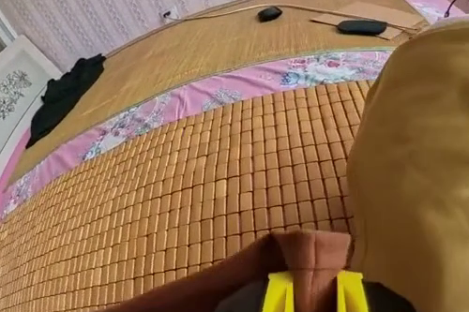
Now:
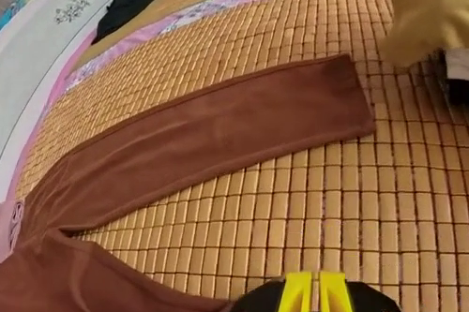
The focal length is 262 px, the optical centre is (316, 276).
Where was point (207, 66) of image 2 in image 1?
[136, 232]
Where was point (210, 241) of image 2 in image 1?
out of view
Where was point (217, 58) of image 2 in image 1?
[145, 219]
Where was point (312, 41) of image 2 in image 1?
[249, 196]
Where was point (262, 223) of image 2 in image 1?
out of view
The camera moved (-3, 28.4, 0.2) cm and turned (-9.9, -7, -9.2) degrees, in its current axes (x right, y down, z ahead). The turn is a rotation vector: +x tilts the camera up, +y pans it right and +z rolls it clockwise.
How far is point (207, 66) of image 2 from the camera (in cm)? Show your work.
Same point in image 1: (136, 232)
Lens distortion: too large to triangulate
Depth: about 49.9 cm
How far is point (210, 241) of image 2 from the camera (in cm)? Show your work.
Same point in image 1: out of view, so can't triangulate
Depth: about 40.1 cm
